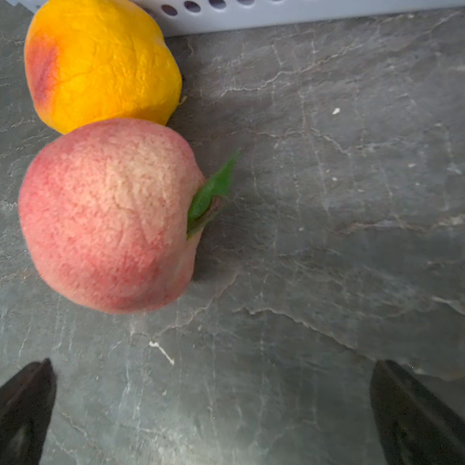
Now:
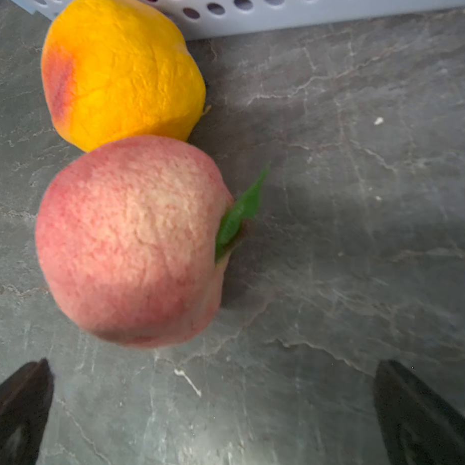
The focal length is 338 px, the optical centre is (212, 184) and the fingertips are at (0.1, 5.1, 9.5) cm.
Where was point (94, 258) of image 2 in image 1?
[75, 221]
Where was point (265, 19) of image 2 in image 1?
[237, 18]
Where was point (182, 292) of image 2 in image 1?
[155, 254]
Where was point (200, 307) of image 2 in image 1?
[173, 273]
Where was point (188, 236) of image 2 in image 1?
[161, 204]
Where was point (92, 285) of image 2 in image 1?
[73, 247]
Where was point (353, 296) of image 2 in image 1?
[311, 265]
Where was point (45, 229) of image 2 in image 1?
[29, 198]
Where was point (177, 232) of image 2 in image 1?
[152, 200]
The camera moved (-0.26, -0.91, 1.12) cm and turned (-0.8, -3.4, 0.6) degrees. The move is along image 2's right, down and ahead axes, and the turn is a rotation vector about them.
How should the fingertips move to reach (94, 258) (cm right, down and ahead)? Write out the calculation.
In image 1: (75, 221)
Lens distortion: small
Without the rotation = (75, 221) rotated by (0.8, 3.4, -0.6) degrees = (98, 217)
Disparity in y = 217 − 258 = -41 px
Pixels from centre = 217 − 184 = 33 px
Depth = (focal length × move down − pixels from centre × move ahead) / disparity = (338 × (-0.91) − 33 × 1.12) / (-41) = (-307.58 − 36.96) / (-41) = -344.54 / (-41) = 8.4 cm
Right of the camera = (x − centre x) × depth / focal length = (94 − 212) × 8.4 / 338 = -2.9 cm
Down from the camera = (y − centre y) × depth / focal length = (258 − 184) × 8.4 / 338 = 1.8 cm
From the fingertips = (right, down, depth) − fingertips = (-2.9, 1.8, 8.4) − (0.1, 5.1, 9.5) = (-3.0, -3.3, -1.1) cm
If I closed now, would that point be between the fingertips? no
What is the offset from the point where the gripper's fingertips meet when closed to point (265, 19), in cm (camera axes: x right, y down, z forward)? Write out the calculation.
In image 1: (237, 18)
Lens distortion: small
Without the rotation = (237, 18) rotated by (0.8, 3.4, -0.6) degrees = (256, 11)
Disparity in x = 256 − 265 = -9 px, too small to triangulate
Depth ≈ 15.4 cm
Right of the camera ≈ 2.4 cm
Down from the camera ≈ -7.0 cm
From the fingertips = (right, down, depth) − fingertips = (2.4, -7.0, 15.4) − (0.1, 5.1, 9.5) = (2.3, -12.1, 5.9) cm
If I closed now, would that point be between the fingertips? no
